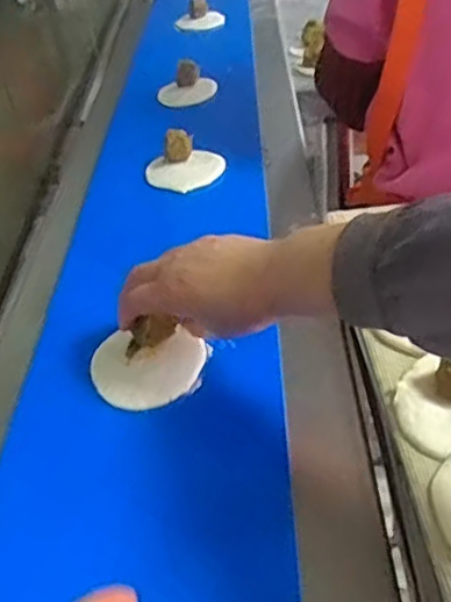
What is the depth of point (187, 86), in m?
0.988
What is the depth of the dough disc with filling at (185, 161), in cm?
78.6
